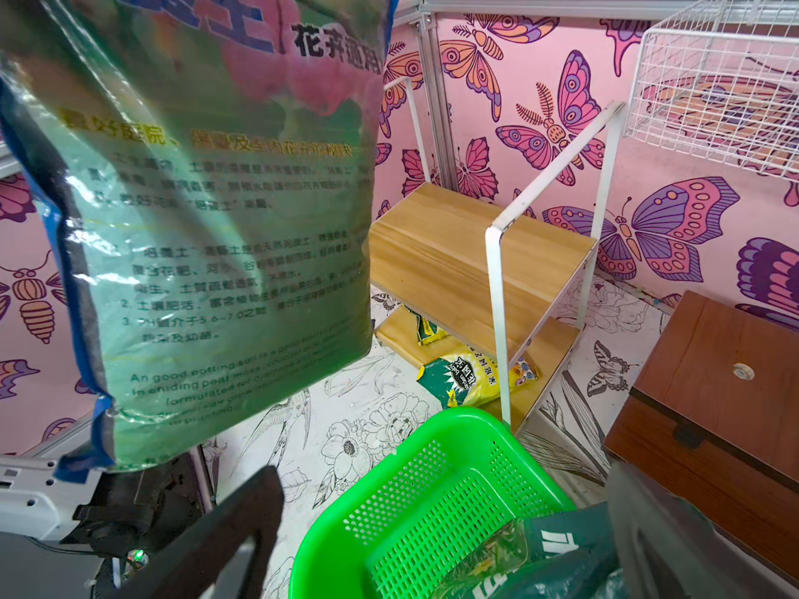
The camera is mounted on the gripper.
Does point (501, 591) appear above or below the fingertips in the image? Below.
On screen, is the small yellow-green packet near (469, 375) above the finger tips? Yes.
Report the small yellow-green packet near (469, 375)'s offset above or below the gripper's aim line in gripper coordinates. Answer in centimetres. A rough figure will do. down by 22
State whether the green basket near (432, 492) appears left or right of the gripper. left
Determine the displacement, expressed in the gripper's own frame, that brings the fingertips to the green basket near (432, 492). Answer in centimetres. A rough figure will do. left by 2, then down by 33, then forward by 23
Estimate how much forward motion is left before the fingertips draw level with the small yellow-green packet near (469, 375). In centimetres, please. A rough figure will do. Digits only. 32
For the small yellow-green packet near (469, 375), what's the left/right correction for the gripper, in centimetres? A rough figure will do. right by 3
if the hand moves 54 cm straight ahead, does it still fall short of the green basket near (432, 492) No.
